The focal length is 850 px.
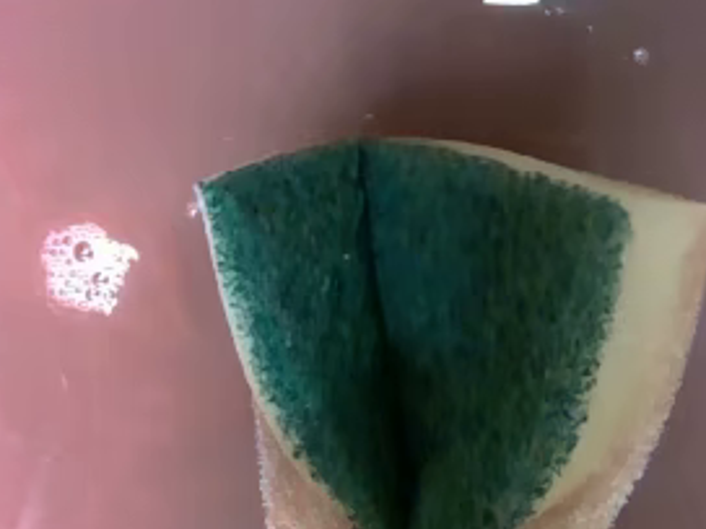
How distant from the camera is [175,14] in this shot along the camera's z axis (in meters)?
0.141

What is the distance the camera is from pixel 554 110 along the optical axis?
0.135 meters

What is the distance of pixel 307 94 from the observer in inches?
5.53

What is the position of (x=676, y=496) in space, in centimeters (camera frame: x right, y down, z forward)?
(5.8, 4.1, 14.6)

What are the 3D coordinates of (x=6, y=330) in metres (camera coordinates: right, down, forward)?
(-0.062, 0.012, 0.156)

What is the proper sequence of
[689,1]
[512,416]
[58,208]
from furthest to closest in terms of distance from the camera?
[58,208] → [689,1] → [512,416]

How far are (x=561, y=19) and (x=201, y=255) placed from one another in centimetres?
7.2

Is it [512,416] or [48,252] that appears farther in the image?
[48,252]

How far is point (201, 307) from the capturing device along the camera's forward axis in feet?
0.495

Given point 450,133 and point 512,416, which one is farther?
point 450,133

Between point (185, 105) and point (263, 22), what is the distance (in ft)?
0.063

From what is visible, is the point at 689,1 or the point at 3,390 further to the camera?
the point at 3,390

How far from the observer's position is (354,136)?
141mm

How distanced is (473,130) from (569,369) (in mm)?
58

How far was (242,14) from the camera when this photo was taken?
5.48 inches

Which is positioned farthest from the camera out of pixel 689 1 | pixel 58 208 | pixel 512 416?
pixel 58 208

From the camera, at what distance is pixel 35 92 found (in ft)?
0.480

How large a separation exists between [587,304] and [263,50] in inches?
2.95

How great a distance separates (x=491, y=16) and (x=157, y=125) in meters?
0.059

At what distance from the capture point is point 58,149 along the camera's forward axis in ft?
0.486

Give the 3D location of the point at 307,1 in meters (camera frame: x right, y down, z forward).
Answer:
(-0.007, -0.043, 0.137)

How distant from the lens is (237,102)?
0.467 ft
